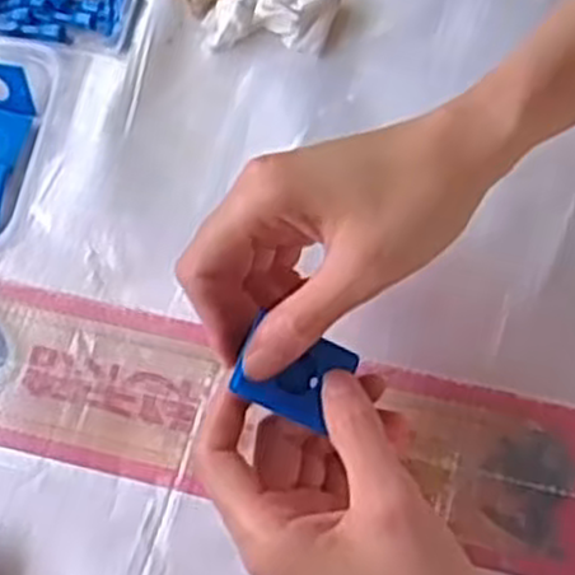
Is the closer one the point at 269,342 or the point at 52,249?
the point at 269,342

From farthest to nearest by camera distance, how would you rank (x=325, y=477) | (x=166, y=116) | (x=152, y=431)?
(x=166, y=116), (x=152, y=431), (x=325, y=477)

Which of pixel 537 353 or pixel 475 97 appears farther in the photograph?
pixel 537 353

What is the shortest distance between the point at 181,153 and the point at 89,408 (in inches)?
5.38

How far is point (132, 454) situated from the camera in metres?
0.451

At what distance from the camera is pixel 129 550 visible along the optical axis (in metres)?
0.437

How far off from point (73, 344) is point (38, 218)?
7.0 centimetres

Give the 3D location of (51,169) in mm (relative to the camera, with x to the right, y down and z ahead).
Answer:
(-120, -60, 507)

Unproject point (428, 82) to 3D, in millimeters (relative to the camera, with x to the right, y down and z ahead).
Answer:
(73, -106, 498)

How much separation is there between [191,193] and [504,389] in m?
0.181

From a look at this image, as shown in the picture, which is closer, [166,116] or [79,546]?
[79,546]

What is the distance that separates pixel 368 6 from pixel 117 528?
291 millimetres

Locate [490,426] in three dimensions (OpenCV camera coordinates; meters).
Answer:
(0.089, 0.061, 0.431)

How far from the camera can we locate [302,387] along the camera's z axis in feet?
1.262

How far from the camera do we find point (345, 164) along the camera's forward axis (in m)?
0.367

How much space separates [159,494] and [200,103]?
199 millimetres

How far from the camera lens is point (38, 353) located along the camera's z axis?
47.2 cm

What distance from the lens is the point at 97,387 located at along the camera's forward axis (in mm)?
462

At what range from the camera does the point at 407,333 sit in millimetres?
450

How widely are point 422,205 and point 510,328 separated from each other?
0.375 ft

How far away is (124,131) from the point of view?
0.512 metres

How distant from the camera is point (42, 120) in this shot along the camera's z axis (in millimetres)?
513

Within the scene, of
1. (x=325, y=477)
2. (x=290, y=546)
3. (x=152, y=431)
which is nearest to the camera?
(x=290, y=546)
